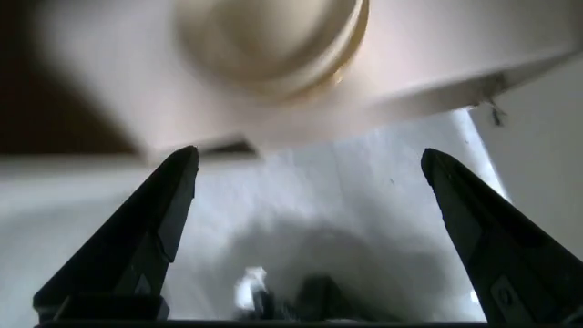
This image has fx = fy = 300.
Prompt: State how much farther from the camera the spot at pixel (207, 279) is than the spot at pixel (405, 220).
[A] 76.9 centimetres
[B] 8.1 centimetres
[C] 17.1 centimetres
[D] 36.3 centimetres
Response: C

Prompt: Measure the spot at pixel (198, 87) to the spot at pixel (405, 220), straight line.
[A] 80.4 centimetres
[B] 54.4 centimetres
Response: B

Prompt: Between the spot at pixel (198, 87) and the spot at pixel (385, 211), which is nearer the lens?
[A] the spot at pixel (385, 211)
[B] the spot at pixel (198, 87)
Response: B

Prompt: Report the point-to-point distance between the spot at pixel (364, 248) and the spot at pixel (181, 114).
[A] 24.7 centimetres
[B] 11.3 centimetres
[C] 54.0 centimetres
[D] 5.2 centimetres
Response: C

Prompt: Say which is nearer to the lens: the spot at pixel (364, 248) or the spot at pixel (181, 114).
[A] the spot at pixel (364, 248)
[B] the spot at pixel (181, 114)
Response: B

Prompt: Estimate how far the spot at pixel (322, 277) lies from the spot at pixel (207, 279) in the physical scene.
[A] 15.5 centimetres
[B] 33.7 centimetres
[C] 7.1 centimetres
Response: B

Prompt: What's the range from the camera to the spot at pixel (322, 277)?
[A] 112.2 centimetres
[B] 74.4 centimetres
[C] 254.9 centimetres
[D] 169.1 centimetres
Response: B

